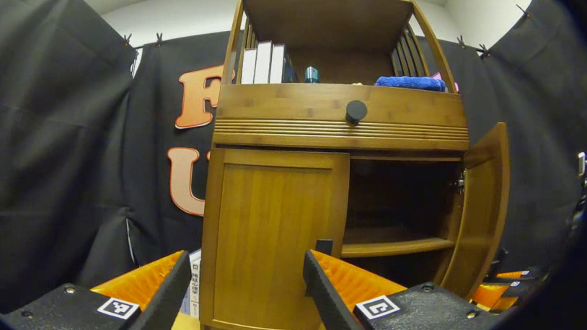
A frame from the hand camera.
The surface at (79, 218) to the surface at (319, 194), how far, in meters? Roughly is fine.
0.88 m

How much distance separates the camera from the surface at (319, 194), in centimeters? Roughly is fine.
42 cm

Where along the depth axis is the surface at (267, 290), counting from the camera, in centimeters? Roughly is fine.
41 cm

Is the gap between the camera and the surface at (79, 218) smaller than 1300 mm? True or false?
true

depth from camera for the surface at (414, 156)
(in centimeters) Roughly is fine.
43 cm

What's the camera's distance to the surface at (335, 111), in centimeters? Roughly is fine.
43 cm

